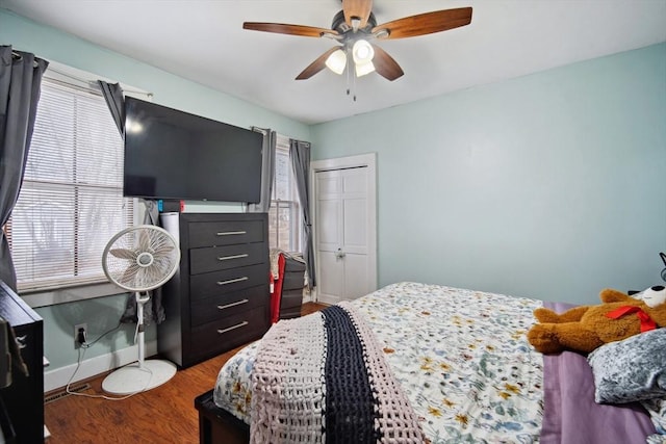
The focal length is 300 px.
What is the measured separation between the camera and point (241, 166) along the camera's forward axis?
311cm

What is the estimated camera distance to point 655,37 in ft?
7.04

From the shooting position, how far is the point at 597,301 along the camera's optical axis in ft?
7.98

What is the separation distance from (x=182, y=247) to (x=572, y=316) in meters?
2.52

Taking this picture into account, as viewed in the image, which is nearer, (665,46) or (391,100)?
(665,46)

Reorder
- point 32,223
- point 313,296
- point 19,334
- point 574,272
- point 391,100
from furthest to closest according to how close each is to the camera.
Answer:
point 313,296, point 391,100, point 574,272, point 32,223, point 19,334

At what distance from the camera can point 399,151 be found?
344 centimetres

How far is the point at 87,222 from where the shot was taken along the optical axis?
2219 millimetres

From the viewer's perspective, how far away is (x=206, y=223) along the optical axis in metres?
2.47

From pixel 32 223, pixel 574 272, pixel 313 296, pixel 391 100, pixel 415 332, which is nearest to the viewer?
pixel 415 332

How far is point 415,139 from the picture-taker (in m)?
3.31

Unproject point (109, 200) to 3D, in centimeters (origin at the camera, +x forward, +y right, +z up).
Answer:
(232, -173, 17)

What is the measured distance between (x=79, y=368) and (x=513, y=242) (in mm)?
3649

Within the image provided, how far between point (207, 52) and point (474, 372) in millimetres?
2693

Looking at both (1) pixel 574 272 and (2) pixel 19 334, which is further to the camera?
(1) pixel 574 272

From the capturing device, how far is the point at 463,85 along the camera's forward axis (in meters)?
2.91

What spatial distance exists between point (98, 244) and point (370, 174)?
107 inches

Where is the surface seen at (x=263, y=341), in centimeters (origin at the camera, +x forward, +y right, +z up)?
(124, -29, -50)

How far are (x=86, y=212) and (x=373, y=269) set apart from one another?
278 cm

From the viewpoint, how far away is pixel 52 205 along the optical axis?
2057 mm

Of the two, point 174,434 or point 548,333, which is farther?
point 174,434

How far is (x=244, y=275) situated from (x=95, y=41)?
211 cm

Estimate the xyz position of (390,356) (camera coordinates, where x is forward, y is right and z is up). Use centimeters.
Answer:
(122, 24, -55)
